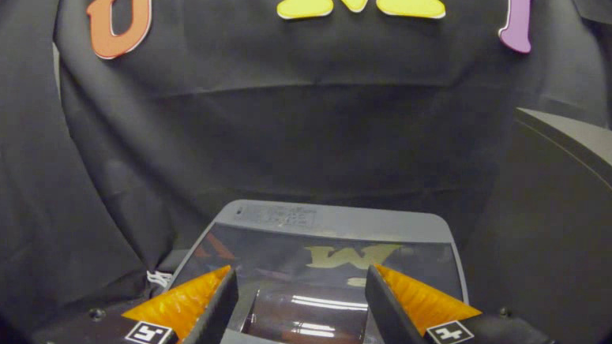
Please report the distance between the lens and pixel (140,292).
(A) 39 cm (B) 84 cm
(B) 84 cm

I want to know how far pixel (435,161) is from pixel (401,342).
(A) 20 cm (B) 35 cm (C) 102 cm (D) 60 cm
(D) 60 cm

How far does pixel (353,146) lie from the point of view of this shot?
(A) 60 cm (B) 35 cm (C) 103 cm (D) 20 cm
(A) 60 cm

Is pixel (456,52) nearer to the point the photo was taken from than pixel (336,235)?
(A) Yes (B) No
(B) No

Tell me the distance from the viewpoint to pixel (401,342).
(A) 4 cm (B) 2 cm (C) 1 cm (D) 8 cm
(D) 8 cm

